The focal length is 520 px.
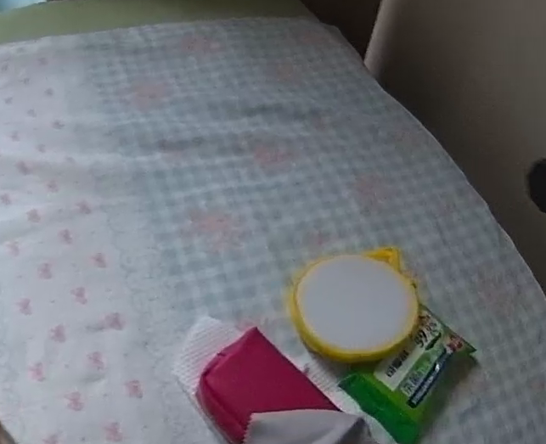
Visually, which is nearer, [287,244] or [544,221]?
[287,244]

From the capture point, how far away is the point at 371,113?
62.3 cm

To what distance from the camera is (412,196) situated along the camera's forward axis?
55.2 cm

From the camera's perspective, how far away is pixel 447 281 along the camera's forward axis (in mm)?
494

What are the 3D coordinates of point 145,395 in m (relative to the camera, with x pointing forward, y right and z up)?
(0.377, -0.096, -0.133)

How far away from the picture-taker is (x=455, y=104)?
0.788 metres

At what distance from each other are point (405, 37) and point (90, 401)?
0.762 metres

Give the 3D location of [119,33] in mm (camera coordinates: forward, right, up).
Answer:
(641, -189, 254)

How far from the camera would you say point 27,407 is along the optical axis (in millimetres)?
351

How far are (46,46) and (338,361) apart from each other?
515mm

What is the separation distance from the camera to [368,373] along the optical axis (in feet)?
1.314

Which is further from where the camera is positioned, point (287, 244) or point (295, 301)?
point (287, 244)

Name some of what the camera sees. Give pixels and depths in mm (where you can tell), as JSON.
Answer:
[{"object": "green wipes pack", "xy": [413, 386], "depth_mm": 396}, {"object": "white mesh cloth", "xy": [206, 350]}, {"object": "magenta pouch", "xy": [260, 386], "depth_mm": 356}, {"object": "bed", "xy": [234, 136], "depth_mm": 555}]

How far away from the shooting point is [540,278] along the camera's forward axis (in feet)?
2.254

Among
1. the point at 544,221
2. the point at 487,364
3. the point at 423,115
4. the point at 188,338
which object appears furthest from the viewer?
the point at 423,115

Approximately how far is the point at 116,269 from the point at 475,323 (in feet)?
1.109

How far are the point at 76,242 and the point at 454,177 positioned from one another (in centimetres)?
41.3

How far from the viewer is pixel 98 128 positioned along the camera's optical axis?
1.740 feet
